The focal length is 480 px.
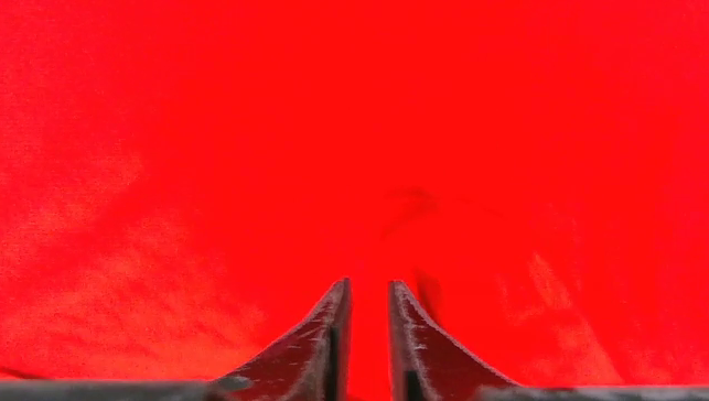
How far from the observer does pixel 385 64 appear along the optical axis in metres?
0.17

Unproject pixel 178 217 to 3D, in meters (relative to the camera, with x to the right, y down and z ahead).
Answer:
(-0.083, 0.008, 0.230)

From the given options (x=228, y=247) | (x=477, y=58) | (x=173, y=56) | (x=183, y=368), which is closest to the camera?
(x=477, y=58)

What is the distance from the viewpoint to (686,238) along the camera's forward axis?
0.564 ft

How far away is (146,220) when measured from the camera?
0.775 ft

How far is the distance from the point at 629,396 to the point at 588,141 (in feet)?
0.51

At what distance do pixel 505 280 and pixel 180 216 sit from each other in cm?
15.2

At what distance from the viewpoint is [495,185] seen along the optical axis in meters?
0.18

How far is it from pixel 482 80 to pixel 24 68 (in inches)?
7.64

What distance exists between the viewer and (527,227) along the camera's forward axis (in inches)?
7.38

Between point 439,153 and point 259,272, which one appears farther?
point 259,272

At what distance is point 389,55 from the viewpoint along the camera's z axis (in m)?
0.17

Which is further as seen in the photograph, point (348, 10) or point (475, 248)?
point (475, 248)

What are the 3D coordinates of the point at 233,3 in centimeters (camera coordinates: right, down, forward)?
(-4.4, -7.2, 18.0)

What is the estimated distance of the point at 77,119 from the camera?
0.22 m

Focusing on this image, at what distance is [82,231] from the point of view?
250 mm

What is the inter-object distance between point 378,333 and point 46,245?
18.3 centimetres

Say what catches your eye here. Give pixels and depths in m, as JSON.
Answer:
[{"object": "cloth", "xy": [355, 99], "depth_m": 0.183}]
